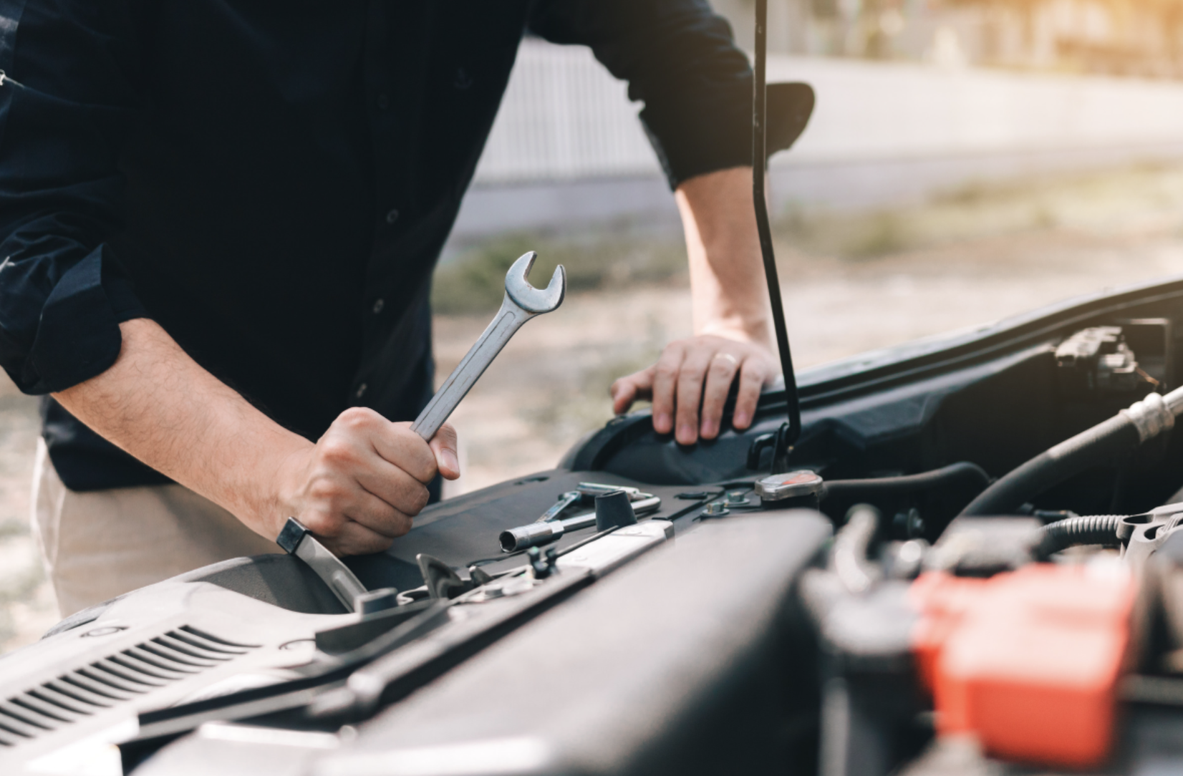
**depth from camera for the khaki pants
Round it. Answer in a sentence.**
From where the picture was taken, the khaki pants is about 115 cm away.

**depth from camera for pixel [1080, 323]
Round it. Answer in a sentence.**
From where the picture was taken, pixel [1080, 323] is about 107 cm away.

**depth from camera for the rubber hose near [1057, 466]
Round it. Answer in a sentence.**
From where the picture was taken, the rubber hose near [1057, 466] is about 89 cm away.

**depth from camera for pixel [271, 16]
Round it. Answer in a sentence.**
From where the picture was taken, pixel [271, 16] is about 103 cm away.

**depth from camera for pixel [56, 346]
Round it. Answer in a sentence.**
From where the picture was taken, pixel [56, 346] is about 87 cm away.

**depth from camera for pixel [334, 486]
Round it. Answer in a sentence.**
From where the picture was taken, pixel [334, 486] is about 83 cm away.

